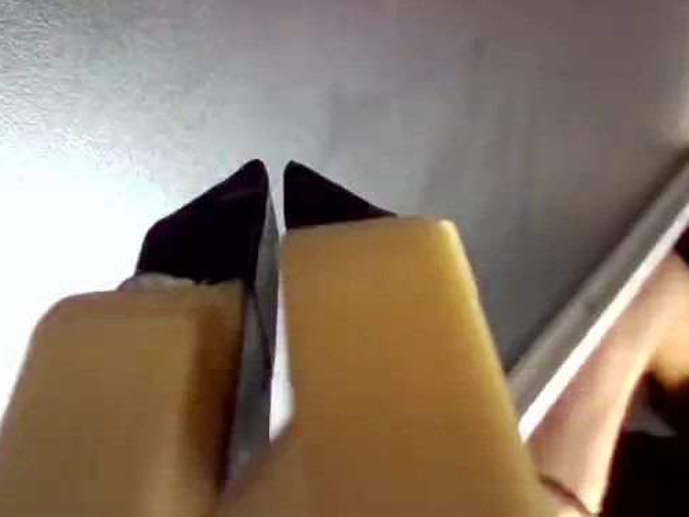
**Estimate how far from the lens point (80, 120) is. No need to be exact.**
20 centimetres

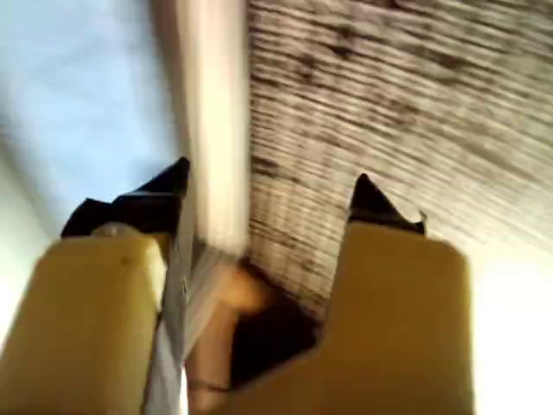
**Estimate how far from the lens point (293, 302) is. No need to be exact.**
105 centimetres

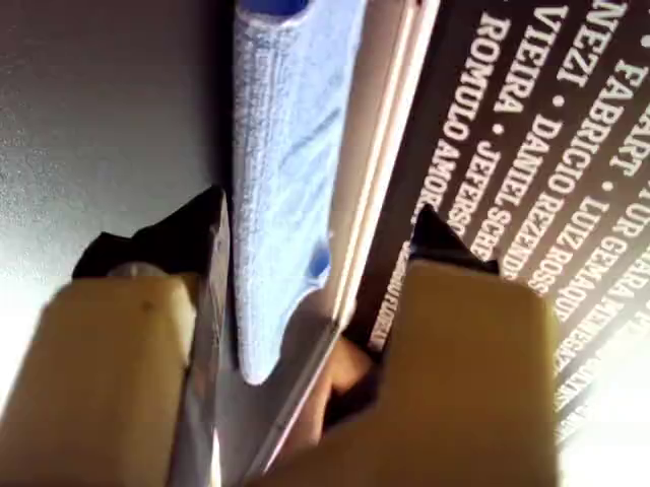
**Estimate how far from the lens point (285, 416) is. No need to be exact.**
78 centimetres

